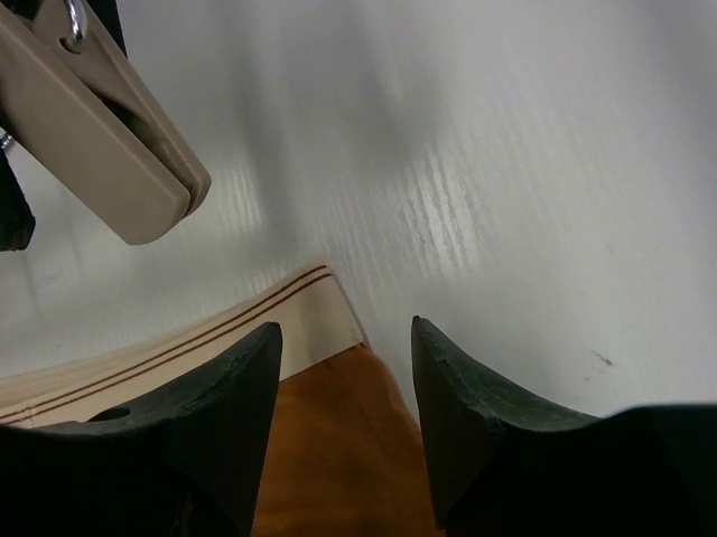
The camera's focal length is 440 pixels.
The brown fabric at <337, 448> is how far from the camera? 176 millimetres.
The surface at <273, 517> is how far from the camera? 178 millimetres.
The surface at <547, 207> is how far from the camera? 167 millimetres.
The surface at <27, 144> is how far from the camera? 80 millimetres.
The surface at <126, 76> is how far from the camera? 84 millimetres.
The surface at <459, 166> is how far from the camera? 175 millimetres.
